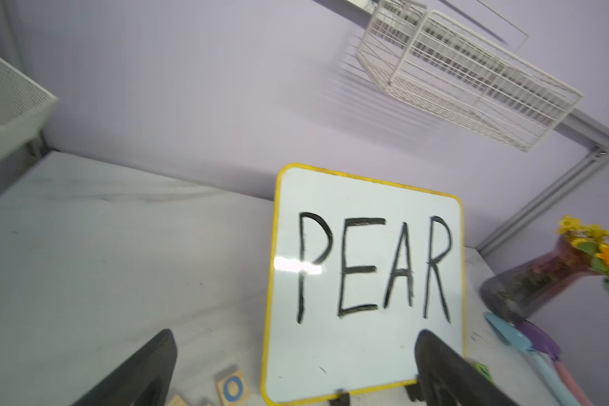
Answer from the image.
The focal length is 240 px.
Should the hand be moved left or right to match up with the block at x=232, y=387?
Answer:
With respect to the fingers, the block at x=232, y=387 is located on the left.
Which way in the onboard image, up or down, gets the tool pointing at the block at x=232, y=387?
Answer:
Pointing the TCP at the block at x=232, y=387 means moving it in the image down.
Sideways distance, fingertips to the whiteboard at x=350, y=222?
Answer:
Centering the tool tip on the whiteboard calls for a sideways translation of 7.4 cm to the right.
The whiteboard: still ahead of the fingertips after they advance 30 cm in the direction they face?
Answer:
no
